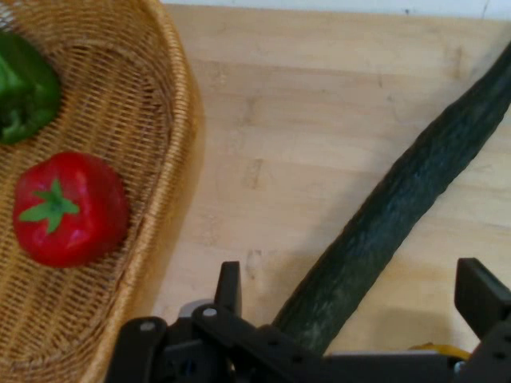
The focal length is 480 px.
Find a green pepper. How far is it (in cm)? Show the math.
Location: (25, 96)
Edges: (30, 44), (30, 136)
Apparent size = 136 − 44 = 92 px
Physical size ≈ 7.5 cm
Distance from the camera = focal length × physical size ÷ apparent size = 480 × 7.5 ÷ 92 = 39.1 cm
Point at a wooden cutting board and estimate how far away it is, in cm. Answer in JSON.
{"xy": [319, 120], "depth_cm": 36.3}
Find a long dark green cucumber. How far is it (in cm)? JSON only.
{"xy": [398, 208], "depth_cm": 30.1}
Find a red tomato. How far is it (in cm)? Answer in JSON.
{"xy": [69, 210], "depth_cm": 32.1}
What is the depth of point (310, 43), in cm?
37.4
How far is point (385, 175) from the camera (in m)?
0.319
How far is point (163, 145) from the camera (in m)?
0.378
